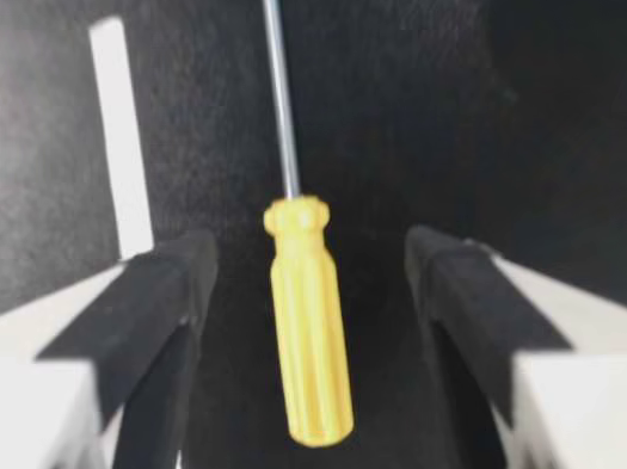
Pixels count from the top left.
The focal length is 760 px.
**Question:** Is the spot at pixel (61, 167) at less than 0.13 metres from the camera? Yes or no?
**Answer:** no

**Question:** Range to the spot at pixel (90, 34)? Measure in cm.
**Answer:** Somewhere near 21.2 centimetres.

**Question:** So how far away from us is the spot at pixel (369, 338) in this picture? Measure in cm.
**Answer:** 21.8 centimetres from the camera.

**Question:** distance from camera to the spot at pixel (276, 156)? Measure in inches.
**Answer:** Roughly 8.5 inches from the viewpoint.

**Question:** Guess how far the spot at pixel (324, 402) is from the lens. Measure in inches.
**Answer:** About 7.8 inches from the camera.

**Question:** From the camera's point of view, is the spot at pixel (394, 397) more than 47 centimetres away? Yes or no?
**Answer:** no

